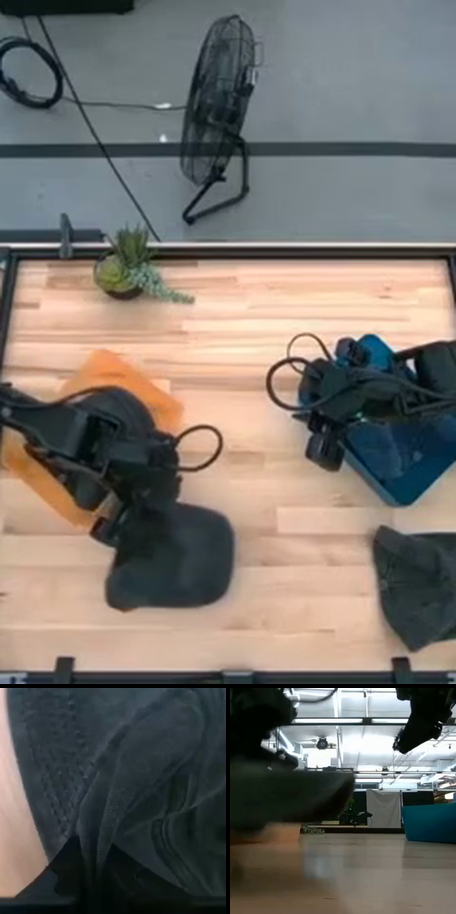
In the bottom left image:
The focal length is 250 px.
**Question:** Determine whether point (56, 796) or point (51, 877) is closer to the camera.
**Answer:** point (51, 877)

**Question:** Point (220, 893) — depth?
**Answer:** 179 millimeters

**Question:** what is distance between the stitched brim at (47, 764) and point (96, 791)
**Answer:** 40 millimeters

**Question:** what is distance between point (58, 802) and point (220, 893)
**Answer:** 122 millimeters

**Question:** Tell me the distance from the camera to the stitched brim at (47, 764).
**Answer:** 151 millimeters

